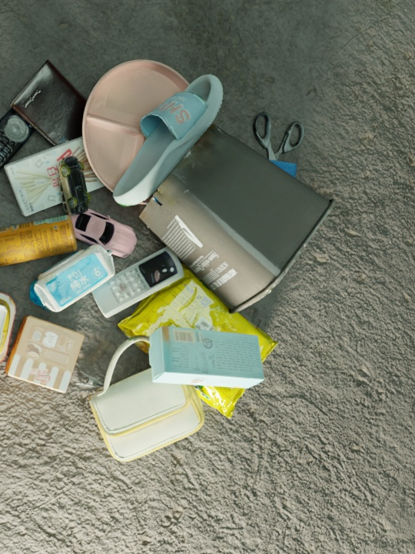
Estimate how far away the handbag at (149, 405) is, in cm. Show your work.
Edge pixels: (120, 344), (167, 446)
Physical size ≈ 17.5 cm
Apparent size = √((167 − 120)² + (446 − 344)²) = 112 px
Focal length ≈ 710 px
Depth = focal length × physical size / apparent size = 710 × 17.5 / 112 = 110.9 cm
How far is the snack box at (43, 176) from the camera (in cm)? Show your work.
Edge pixels: (13, 191), (89, 162)
Physical size ≈ 13.0 cm
Apparent size = √((89 − 13)² + (191 − 162)²) = 81 px
Depth = focal length × physical size / apparent size = 710 × 13.0 / 81 = 114.0 cm
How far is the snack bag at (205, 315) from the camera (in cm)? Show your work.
Edge pixels: (138, 304), (244, 392)
Physical size ≈ 22.7 cm
Apparent size = √((244 − 138)² + (392 − 304)²) = 138 px
Depth = focal length × physical size / apparent size = 710 × 22.7 / 138 = 116.8 cm
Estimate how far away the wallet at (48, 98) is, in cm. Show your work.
Edge pixels: (26, 84), (81, 134)
Physical size ≈ 11.9 cm
Apparent size = √((81 − 26)² + (134 − 84)²) = 74 px
Depth = focal length × physical size / apparent size = 710 × 11.9 / 74 = 114.2 cm
